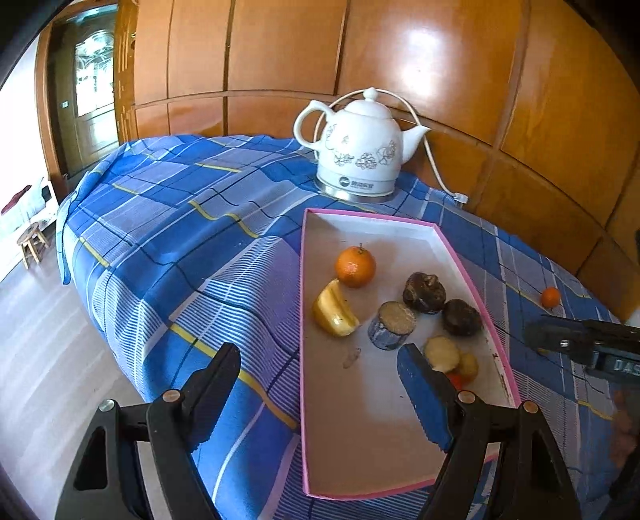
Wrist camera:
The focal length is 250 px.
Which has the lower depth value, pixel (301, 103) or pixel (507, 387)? Pixel (507, 387).
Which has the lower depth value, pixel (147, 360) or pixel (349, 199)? Pixel (147, 360).
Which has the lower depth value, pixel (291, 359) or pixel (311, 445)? Pixel (311, 445).
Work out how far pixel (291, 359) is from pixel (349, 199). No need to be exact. 12 inches.
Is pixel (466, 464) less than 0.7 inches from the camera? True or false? False.
